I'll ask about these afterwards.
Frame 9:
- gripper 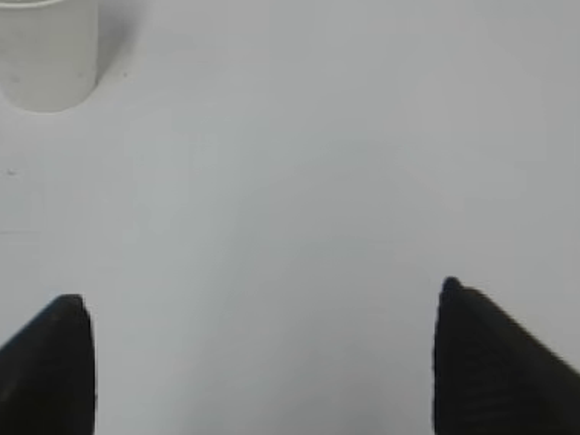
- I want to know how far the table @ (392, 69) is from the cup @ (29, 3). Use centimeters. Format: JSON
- {"result_cm": 21.4}
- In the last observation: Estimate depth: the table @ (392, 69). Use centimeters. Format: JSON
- {"result_cm": 44.9}
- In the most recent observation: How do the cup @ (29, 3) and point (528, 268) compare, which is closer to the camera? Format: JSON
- {"result": "cup @ (29, 3)"}
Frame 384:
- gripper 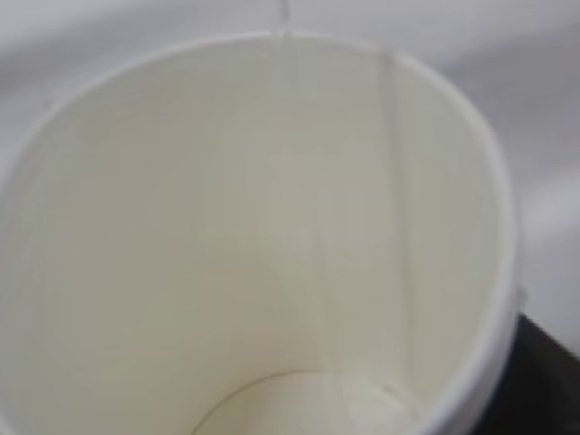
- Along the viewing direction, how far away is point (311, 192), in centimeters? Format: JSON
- {"result_cm": 13.6}
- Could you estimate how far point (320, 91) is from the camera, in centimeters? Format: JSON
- {"result_cm": 12.1}
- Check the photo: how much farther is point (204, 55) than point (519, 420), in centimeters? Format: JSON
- {"result_cm": 2.4}
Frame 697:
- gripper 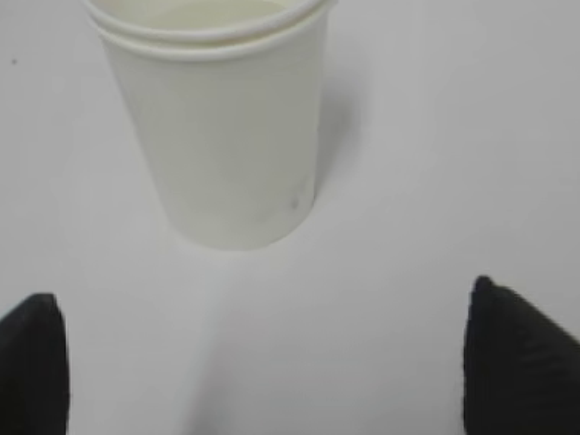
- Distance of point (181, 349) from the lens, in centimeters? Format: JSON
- {"result_cm": 22.1}
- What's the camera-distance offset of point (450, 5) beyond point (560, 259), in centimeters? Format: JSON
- {"result_cm": 11.1}
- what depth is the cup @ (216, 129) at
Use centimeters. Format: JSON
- {"result_cm": 20.3}
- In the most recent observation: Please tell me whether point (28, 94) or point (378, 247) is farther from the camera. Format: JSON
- {"result": "point (28, 94)"}
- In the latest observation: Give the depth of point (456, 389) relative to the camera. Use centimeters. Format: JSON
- {"result_cm": 20.5}
